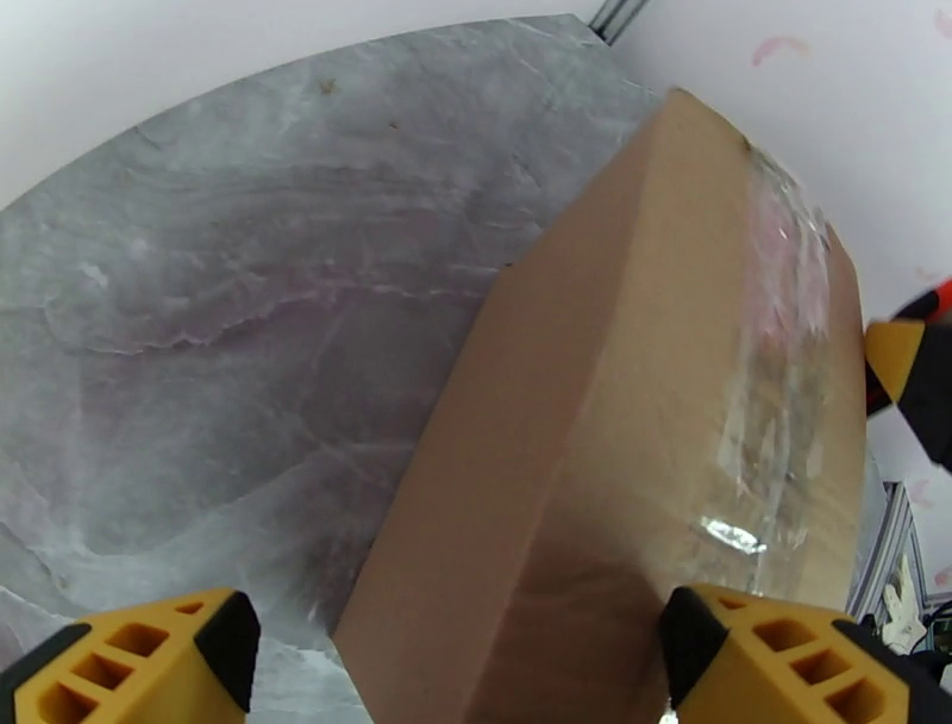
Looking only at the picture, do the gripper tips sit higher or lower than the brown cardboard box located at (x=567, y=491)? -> Lower.
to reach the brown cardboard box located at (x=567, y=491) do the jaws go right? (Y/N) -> Y.
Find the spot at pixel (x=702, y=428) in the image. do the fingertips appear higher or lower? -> Lower.
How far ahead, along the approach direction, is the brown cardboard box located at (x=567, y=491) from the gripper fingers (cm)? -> About 1.8 cm.
